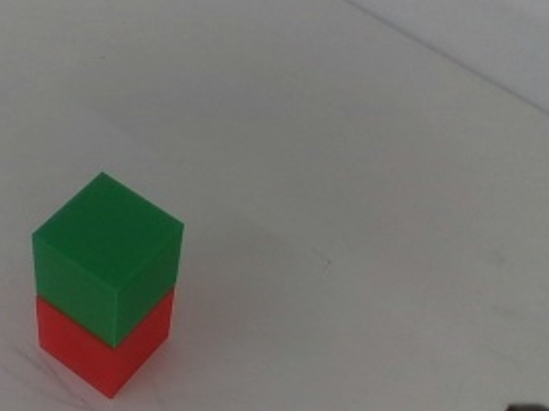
Based on this photo, what's the distance between the point at (9, 387) and the point at (489, 385), in cm? about 25.8 cm
Tell me how far into the scene the point at (489, 385) sits, measured from the camera. I need it in cm. about 51.5 cm
The point at (430, 254) and the point at (9, 387): which of them is farther from the lens? the point at (430, 254)
